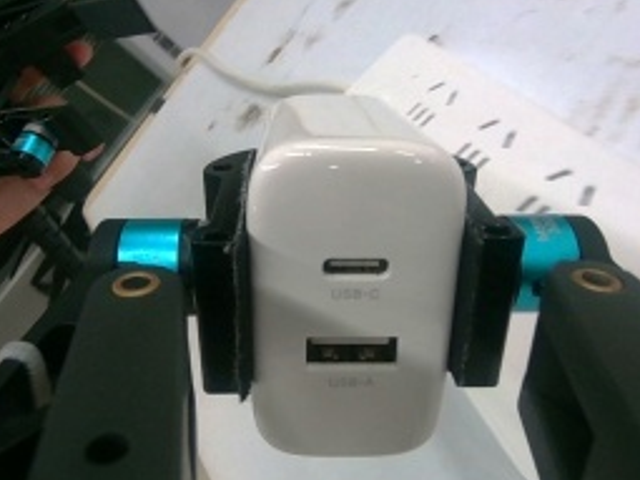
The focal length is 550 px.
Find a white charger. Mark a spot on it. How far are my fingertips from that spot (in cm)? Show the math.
Where the fingertips would meet: pixel (333, 257), depth ≈ 11.2 cm
White charger: pixel (355, 189), depth ≈ 8.2 cm
Forward = object depth - fingertip depth = 8.2 - 11.2 = -3.0 cm
Right of the fingertips ≈ 0.1 cm
Down from the fingertips ≈ -1.2 cm
Distance = sqrt(forward^2 + right^2 + down^2) = sqrt((-3.0)^2 + 0.1^2 + (-1.2)^2) = 3.2 cm
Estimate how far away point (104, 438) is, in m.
0.05
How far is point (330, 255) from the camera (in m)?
0.09
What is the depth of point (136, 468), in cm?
4.7
